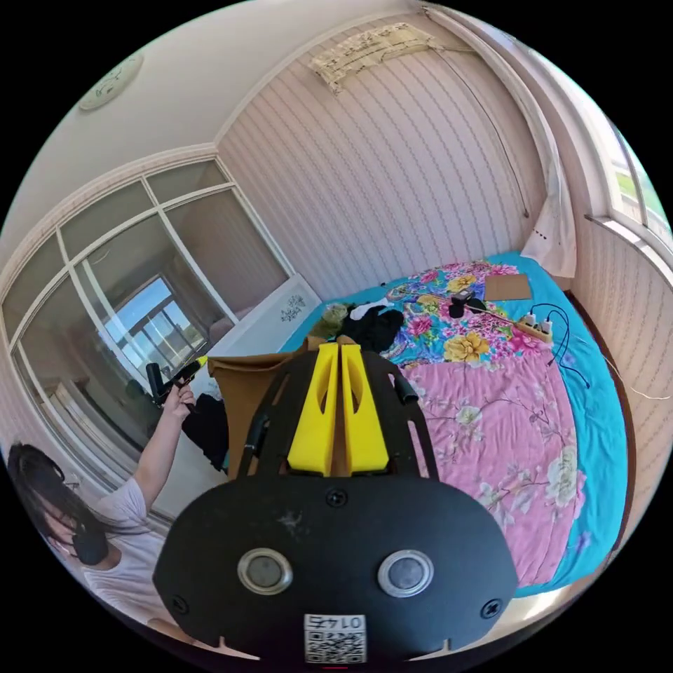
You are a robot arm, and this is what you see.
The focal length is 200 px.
**Question:** What's the depth to point 290,402? Round it.
**Answer:** 8 centimeters

**Question:** Which is closest to the camera between point 384,421 and point 284,329?
**Answer:** point 384,421

**Question:** In terms of distance to the camera, which is greater: point 388,348 or point 199,190?
**Answer:** point 199,190

**Question:** Say the depth of point 245,320. Round it.
**Answer:** 151 centimeters

**Question:** How far does the camera sit from point 308,210? Round it.
**Answer:** 151 centimeters

